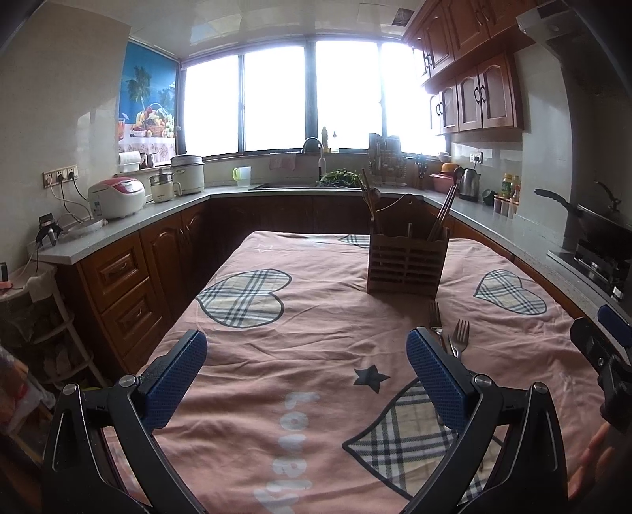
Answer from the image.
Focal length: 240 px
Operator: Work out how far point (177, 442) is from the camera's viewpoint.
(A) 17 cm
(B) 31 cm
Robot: A
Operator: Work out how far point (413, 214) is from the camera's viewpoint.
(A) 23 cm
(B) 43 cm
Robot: B
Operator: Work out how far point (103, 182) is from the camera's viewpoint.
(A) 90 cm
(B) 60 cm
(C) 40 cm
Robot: A
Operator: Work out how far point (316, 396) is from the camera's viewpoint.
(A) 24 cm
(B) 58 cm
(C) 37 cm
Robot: A
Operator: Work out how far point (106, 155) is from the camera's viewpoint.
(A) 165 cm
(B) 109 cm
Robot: B
